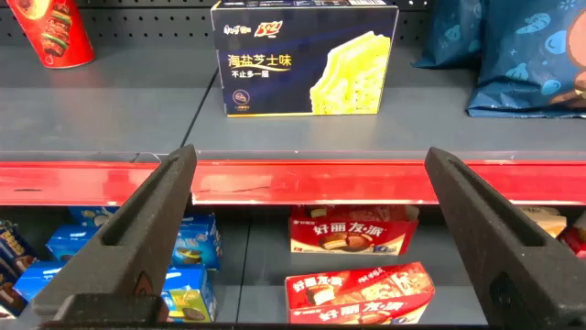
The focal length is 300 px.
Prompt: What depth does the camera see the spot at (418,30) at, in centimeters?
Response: 50.8 cm.

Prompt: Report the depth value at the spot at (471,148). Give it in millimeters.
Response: 294 mm.

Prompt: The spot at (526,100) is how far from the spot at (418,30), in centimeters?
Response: 25.4 cm.

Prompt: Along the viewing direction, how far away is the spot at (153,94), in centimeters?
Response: 38.8 cm.

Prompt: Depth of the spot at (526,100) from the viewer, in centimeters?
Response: 31.3 cm.

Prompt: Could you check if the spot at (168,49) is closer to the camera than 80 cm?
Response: Yes.

